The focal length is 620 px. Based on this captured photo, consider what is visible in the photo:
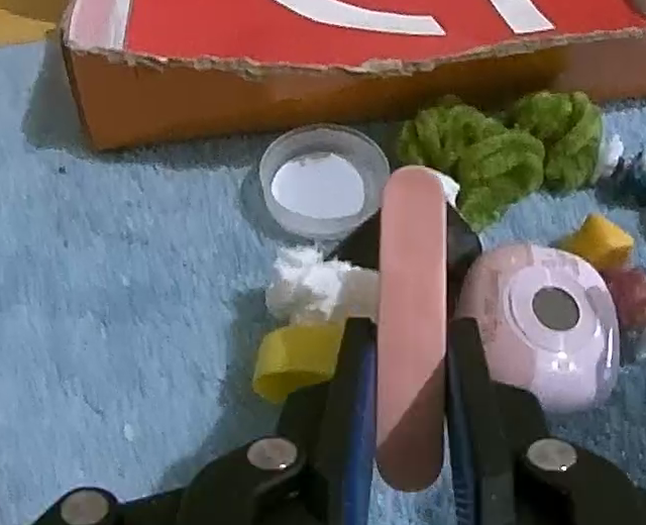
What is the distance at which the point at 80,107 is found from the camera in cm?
19.1

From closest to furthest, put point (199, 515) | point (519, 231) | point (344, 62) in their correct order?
1. point (199, 515)
2. point (519, 231)
3. point (344, 62)

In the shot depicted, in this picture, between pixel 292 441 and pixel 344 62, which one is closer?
pixel 292 441

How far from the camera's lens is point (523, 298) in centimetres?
15.5

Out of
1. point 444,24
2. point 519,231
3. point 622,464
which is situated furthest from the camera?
point 444,24

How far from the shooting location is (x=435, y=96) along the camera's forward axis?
0.652ft

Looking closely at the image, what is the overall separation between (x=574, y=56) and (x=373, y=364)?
143 mm

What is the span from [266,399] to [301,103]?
0.092 m

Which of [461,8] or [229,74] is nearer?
[229,74]

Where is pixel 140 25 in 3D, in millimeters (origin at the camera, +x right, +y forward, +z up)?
(-82, 246, 99)

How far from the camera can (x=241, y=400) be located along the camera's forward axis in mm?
161

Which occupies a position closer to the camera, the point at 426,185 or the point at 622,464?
the point at 426,185

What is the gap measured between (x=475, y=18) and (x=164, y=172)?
0.517ft

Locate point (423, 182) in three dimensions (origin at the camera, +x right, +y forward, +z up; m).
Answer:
(0.020, 0.119, 0.016)

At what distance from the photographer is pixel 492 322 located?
0.152 m

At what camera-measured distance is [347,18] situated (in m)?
0.253

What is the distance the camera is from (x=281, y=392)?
5.93 inches

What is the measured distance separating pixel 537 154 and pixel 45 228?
160mm

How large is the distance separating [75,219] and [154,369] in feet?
0.197

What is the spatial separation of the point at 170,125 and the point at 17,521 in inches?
5.15

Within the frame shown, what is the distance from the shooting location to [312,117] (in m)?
0.204

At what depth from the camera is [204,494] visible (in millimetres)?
76

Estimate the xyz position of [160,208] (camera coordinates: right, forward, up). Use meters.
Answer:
(-0.053, 0.196, 0.016)
